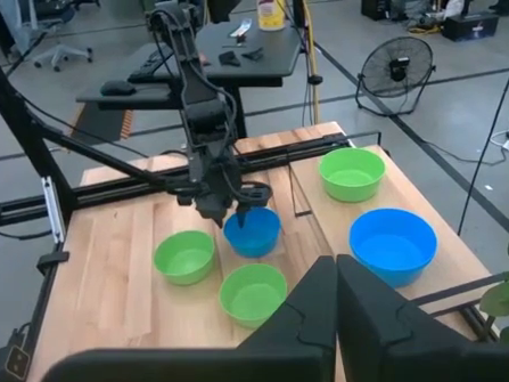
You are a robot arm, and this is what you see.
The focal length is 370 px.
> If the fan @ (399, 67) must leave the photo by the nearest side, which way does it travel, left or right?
right
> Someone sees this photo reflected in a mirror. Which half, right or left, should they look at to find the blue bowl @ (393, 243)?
left
